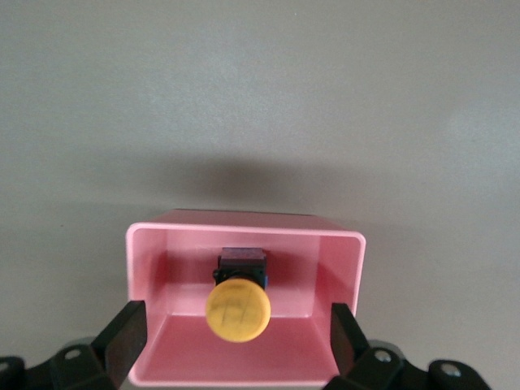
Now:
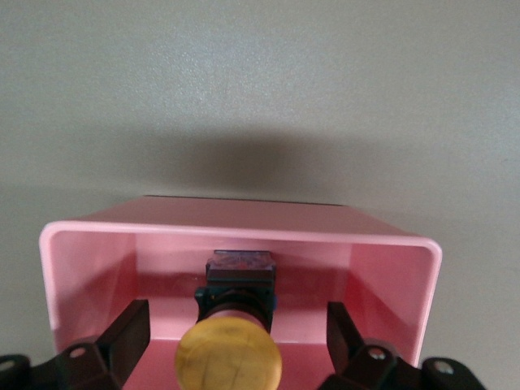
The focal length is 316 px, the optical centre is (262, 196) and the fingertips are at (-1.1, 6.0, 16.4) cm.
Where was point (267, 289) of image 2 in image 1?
[261, 270]
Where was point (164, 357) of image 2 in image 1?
[187, 328]
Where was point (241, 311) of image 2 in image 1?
[244, 279]
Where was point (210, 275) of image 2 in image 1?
[221, 262]
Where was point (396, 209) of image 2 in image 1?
[350, 217]
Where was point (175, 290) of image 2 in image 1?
[196, 277]
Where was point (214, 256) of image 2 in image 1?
[223, 251]
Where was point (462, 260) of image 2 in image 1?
[399, 254]
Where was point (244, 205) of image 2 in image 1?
[245, 214]
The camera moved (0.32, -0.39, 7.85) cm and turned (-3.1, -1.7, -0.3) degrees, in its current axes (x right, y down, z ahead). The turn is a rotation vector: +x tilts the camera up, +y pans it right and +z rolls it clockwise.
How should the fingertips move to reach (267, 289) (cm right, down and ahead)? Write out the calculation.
Match in image 1: (261, 270)
Lens distortion: small
With the camera's turn undone = (261, 270) rotated by (3.1, 1.7, 0.3) degrees = (270, 252)
Disparity in y = 252 - 289 = -37 px
Pixels from centre = 252 - 196 = 56 px
Depth = (focal length * move down - pixels from centre * move ahead) / disparity = (316 * (-0.39) - 56 * 7.85) / (-37) = (-123.24 - 439.6) / (-37) = -562.84 / (-37) = 15.2 cm
Right of the camera = (x - centre x) * depth / focal length = (267 - 262) * 15.2 / 316 = 0.2 cm
Down from the camera = (y - centre y) * depth / focal length = (289 - 196) * 15.2 / 316 = 4.5 cm
From the fingertips = (right, down, depth) - fingertips = (0.2, 4.5, 15.2) - (-1.1, 6.0, 16.4) = (1.3, -1.5, -1.2) cm
Between the fingers? maybe
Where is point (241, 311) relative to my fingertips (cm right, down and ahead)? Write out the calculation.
Match in image 1: (244, 279)
Lens distortion: small
With the camera's turn undone = (244, 279) rotated by (3.1, 1.7, 0.3) degrees = (253, 261)
Disparity in y = 261 - 311 = -50 px
Pixels from centre = 261 - 196 = 65 px
Depth = (focal length * move down - pixels from centre * move ahead) / disparity = (316 * (-0.39) - 65 * 7.85) / (-50) = (-123.24 - 510.25) / (-50) = -633.49 / (-50) = 12.7 cm
Right of the camera = (x - centre x) * depth / focal length = (241 - 262) * 12.7 / 316 = -0.8 cm
Down from the camera = (y - centre y) * depth / focal length = (311 - 196) * 12.7 / 316 = 4.6 cm
From the fingertips = (right, down, depth) - fingertips = (-0.8, 4.6, 12.7) - (-1.1, 6.0, 16.4) = (0.3, -1.4, -3.7) cm
Between the fingers? maybe
